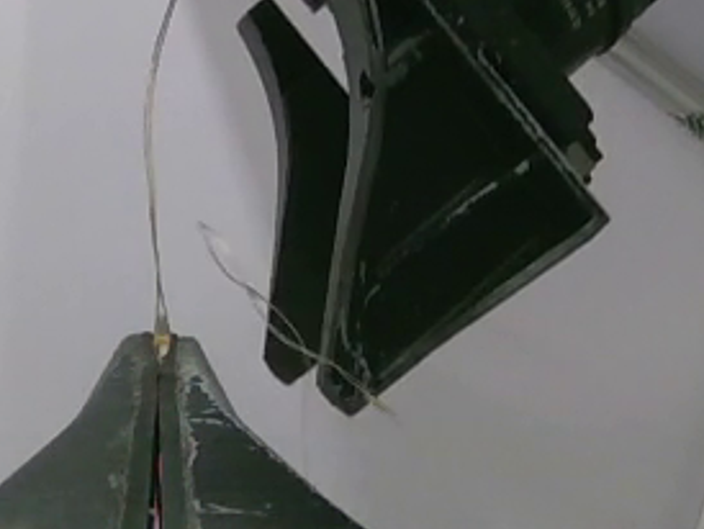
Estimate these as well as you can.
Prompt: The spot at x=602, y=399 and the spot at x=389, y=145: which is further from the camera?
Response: spot at x=602, y=399

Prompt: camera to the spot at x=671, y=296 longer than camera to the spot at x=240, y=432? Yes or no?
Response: Yes.

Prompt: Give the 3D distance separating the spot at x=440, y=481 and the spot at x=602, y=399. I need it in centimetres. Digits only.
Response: 18.5

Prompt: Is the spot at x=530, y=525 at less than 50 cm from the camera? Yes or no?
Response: No.

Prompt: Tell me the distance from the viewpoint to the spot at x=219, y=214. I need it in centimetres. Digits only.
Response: 80.8

